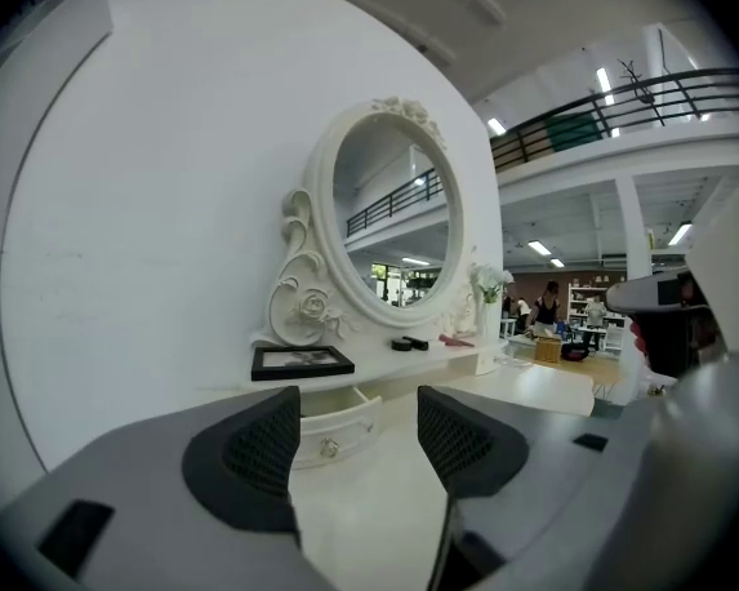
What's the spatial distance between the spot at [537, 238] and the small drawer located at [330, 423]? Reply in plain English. They're about 5110 millimeters apart.
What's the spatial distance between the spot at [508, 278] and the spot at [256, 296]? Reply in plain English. They're about 802 millimeters apart.
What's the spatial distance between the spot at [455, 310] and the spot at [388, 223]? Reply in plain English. They're about 351 millimeters apart.
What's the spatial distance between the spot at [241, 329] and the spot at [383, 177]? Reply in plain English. They're about 516 millimeters apart.
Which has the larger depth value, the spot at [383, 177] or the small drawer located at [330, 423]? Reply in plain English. The spot at [383, 177] lies farther out.
